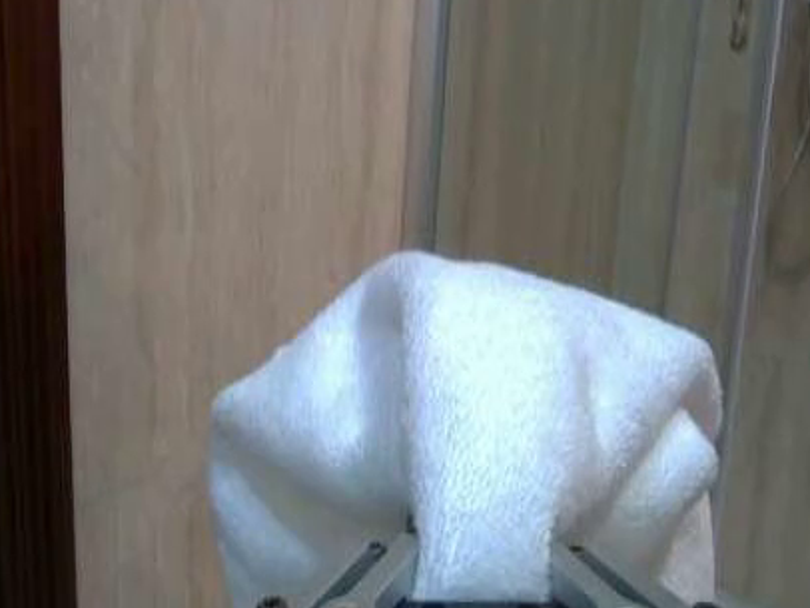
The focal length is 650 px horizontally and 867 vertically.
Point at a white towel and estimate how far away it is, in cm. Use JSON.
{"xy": [489, 401], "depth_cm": 18.2}
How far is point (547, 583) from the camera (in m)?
0.165
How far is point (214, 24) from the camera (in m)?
0.670
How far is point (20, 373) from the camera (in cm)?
55.7
